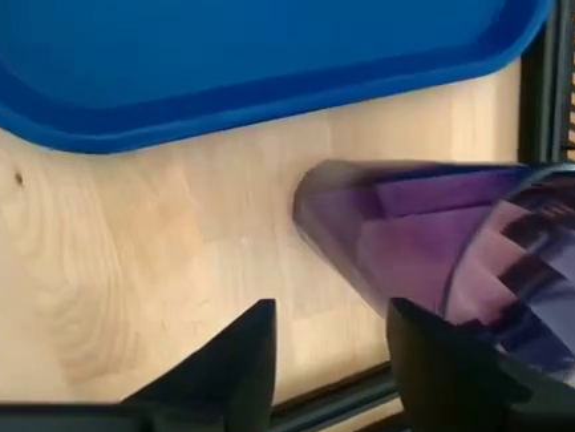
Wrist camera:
Say the move that gets the fingers lined up with the tray at (105,77).
[a] right by 98 mm, up by 57 mm
[b] left by 98 mm, down by 57 mm
[c] left by 98 mm, up by 57 mm
[d] right by 98 mm, down by 57 mm

c

Give the depth of the tray at (105,77) relative to the camera.
[a] 204 mm
[b] 579 mm
[c] 344 mm
[d] 121 mm

a

